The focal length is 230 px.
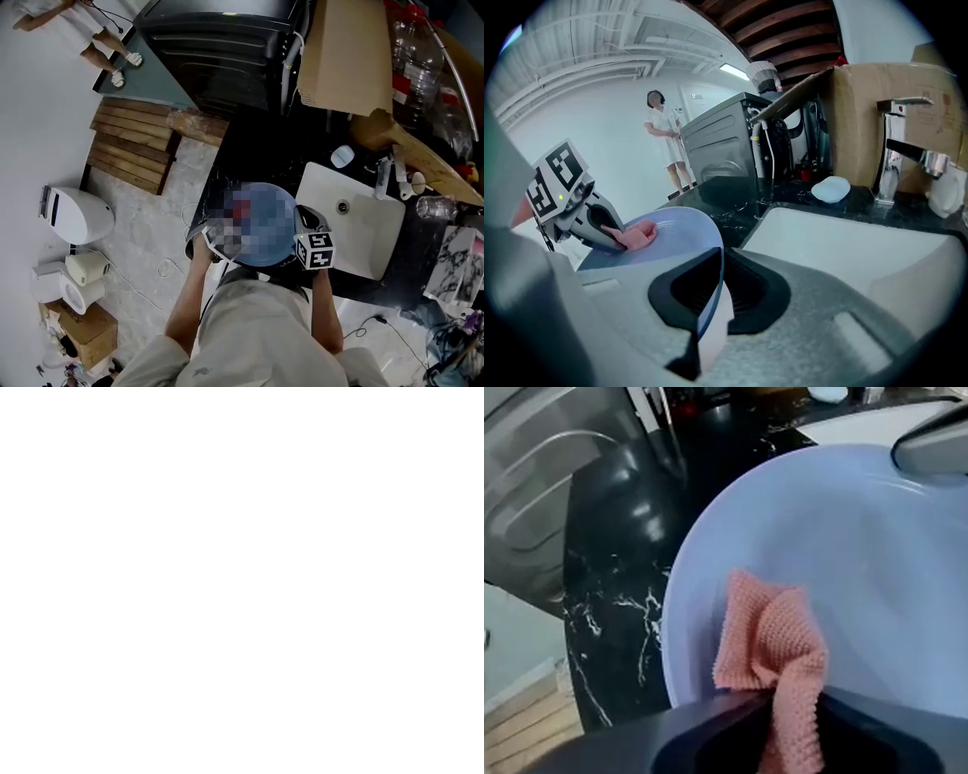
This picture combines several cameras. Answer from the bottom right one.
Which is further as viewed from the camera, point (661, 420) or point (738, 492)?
point (661, 420)

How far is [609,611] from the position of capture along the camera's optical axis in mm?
167

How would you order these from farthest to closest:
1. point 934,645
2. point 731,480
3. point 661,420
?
point 661,420
point 731,480
point 934,645

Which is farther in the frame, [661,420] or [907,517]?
[661,420]

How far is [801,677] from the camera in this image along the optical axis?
0.088 metres

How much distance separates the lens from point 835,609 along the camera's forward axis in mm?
128

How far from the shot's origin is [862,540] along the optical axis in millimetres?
141

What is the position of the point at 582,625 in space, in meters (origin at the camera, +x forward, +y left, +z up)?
(0.168, 0.109, -0.033)

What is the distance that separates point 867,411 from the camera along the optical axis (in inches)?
10.16

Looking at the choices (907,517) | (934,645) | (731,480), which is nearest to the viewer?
(934,645)

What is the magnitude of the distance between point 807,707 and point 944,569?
14.2 centimetres

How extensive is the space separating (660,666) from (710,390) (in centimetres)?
139.5

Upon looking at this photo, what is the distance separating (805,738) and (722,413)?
0.368m

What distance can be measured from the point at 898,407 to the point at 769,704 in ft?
1.524

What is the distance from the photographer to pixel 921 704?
9.0 cm

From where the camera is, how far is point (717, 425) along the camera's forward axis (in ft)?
0.891

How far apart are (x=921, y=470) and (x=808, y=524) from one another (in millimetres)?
99

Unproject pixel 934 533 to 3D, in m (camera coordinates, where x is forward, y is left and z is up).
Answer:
(0.125, -0.153, 0.036)

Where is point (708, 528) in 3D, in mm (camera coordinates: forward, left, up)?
(136, 11, 31)

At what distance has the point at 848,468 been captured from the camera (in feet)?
0.488

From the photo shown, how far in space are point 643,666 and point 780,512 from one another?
0.133 metres

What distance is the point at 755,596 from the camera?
0.115 m
